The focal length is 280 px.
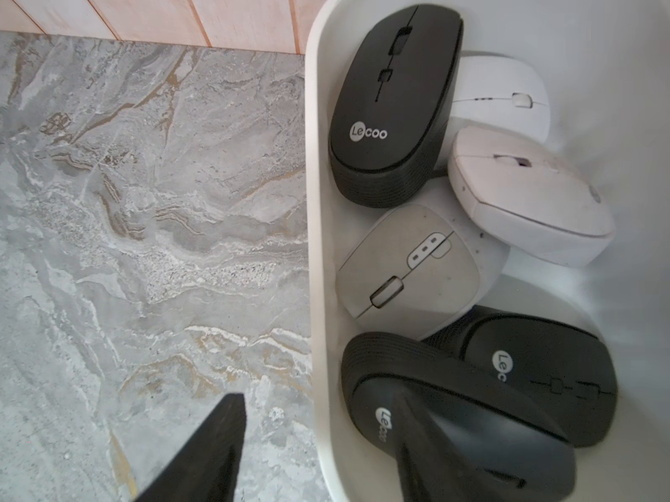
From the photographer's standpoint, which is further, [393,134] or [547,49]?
[547,49]

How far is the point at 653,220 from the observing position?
0.16 meters

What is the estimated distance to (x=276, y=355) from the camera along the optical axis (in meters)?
0.17

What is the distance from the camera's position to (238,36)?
0.19 m

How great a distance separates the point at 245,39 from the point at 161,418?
0.24m

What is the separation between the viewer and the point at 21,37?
0.701 feet

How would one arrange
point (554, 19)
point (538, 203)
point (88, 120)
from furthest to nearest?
point (88, 120)
point (554, 19)
point (538, 203)

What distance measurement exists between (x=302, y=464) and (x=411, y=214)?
148 millimetres

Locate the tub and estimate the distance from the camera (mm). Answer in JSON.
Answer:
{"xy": [651, 260], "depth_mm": 157}

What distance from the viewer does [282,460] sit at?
6.54 inches

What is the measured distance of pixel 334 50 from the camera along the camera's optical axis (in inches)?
5.72

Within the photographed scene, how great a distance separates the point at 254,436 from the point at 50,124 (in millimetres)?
260

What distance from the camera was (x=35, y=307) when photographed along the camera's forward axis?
0.18m

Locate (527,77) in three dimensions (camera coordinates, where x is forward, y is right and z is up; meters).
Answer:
(0.172, 0.114, 0.097)

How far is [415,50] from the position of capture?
5.50 inches

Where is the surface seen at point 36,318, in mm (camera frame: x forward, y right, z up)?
(182, -205, -44)

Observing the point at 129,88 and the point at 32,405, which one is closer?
the point at 32,405
